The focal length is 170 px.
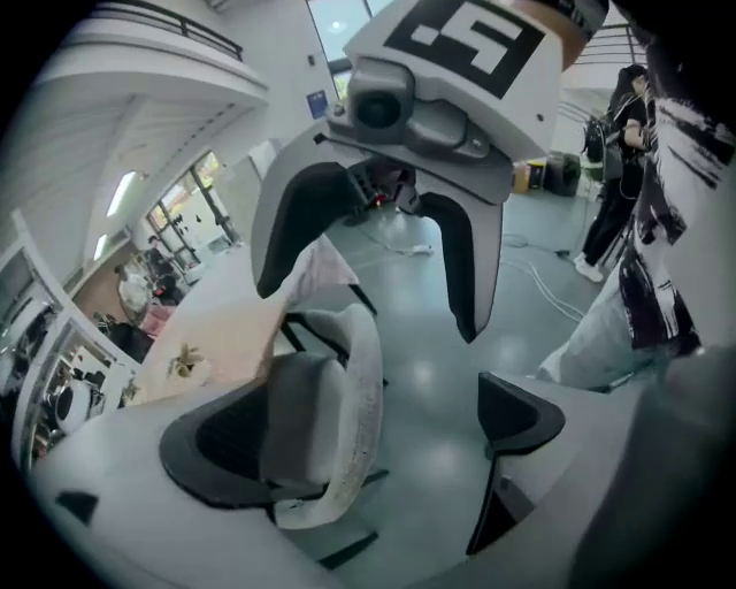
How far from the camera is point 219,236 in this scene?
11.907ft

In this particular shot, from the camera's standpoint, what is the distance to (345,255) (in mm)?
2051

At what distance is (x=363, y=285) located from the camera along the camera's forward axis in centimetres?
156.5

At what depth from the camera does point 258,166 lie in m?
2.232
